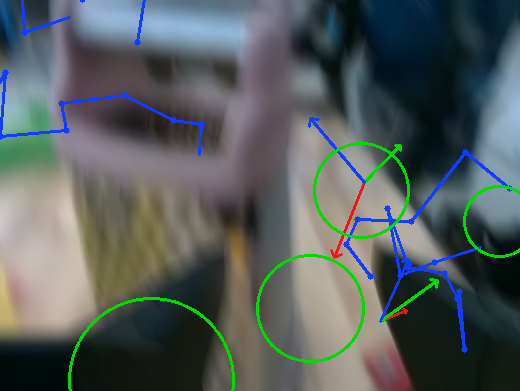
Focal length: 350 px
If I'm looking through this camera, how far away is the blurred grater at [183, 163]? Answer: 14.5 cm.
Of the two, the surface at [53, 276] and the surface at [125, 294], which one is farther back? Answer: The surface at [53, 276].
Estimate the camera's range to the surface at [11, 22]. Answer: 398.2 cm.
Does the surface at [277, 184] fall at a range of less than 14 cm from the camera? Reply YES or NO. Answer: NO.
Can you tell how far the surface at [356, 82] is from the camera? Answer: 68.5 cm.
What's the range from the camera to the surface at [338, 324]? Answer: 32.1 cm.
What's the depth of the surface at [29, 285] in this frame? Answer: 34.9 cm.
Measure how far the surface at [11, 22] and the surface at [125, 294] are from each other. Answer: 503.4 cm.
